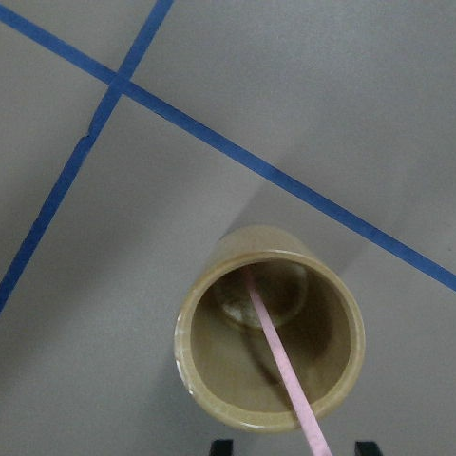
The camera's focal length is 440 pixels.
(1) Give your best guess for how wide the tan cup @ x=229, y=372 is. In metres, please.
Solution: 0.083 metres
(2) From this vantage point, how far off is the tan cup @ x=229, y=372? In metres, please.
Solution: 0.226 metres
